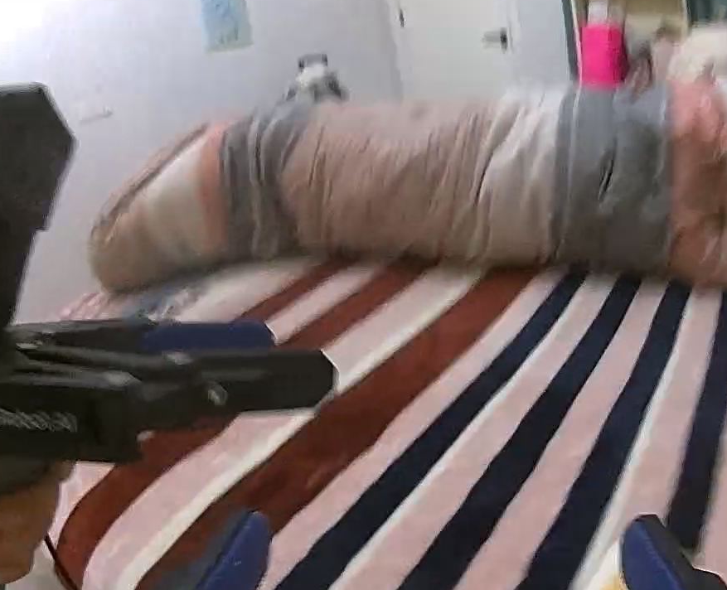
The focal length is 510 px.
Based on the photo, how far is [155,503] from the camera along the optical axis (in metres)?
0.398

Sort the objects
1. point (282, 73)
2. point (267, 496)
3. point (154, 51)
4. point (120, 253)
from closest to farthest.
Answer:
point (267, 496) < point (120, 253) < point (154, 51) < point (282, 73)

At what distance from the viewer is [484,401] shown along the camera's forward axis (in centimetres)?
43.8

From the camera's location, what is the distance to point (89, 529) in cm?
38.9

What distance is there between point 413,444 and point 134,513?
25.8 cm

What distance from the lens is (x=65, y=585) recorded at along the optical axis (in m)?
0.349

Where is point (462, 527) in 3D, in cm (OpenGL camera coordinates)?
(6.4, -15.6, -31.4)

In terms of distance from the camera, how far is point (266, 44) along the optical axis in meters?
2.628

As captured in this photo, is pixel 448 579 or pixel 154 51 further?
pixel 154 51

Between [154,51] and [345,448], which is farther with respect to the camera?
[154,51]

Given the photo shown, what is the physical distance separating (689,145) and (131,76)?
235.0 cm

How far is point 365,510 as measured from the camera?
1.139 ft

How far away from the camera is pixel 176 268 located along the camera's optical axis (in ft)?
3.018

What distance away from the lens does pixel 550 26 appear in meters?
2.655

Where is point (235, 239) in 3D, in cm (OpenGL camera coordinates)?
(-22.6, 10.1, -88.4)

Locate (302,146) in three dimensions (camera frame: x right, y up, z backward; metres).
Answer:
(-0.099, 0.233, -0.771)

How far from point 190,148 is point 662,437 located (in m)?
0.852

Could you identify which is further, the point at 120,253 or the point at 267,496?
the point at 120,253

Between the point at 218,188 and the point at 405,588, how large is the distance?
0.711 metres

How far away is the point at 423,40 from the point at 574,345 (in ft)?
10.823

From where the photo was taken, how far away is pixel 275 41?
266.3 centimetres

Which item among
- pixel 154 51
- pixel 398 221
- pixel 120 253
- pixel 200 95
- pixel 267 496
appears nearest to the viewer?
pixel 267 496

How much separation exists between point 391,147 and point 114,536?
578 millimetres
